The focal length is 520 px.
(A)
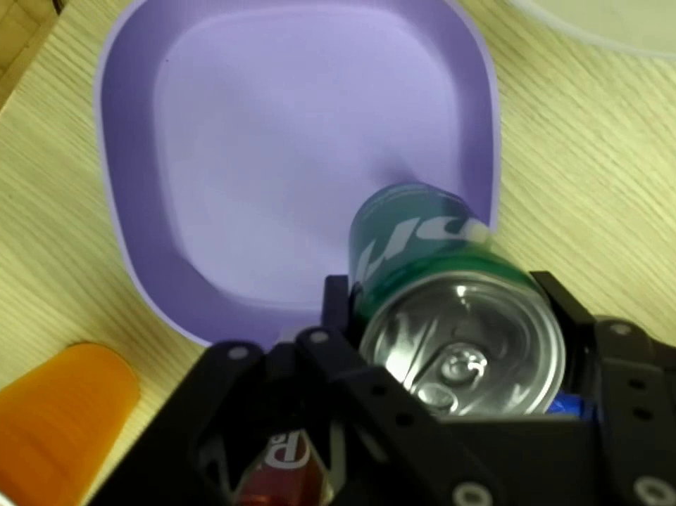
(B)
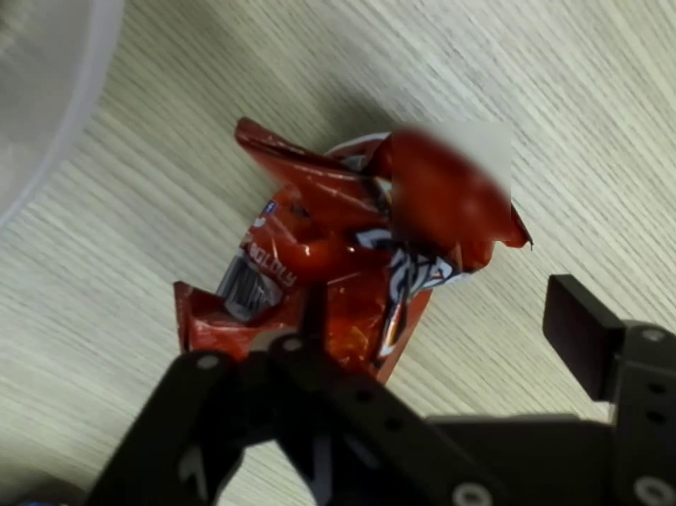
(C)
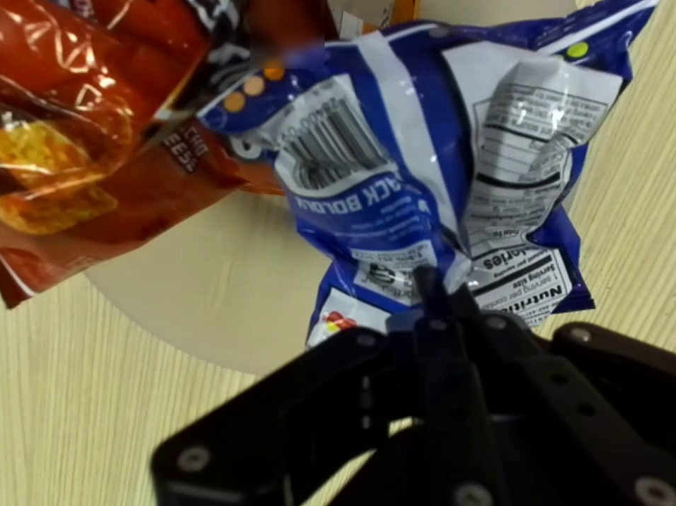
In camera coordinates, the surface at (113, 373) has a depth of 31.2 centimetres.
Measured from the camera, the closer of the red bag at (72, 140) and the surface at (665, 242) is the red bag at (72, 140).
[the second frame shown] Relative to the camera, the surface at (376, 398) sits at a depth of 9.5 centimetres.
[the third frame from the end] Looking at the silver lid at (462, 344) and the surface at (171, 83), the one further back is the surface at (171, 83).
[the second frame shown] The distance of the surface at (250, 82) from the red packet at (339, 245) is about 7.3 centimetres.
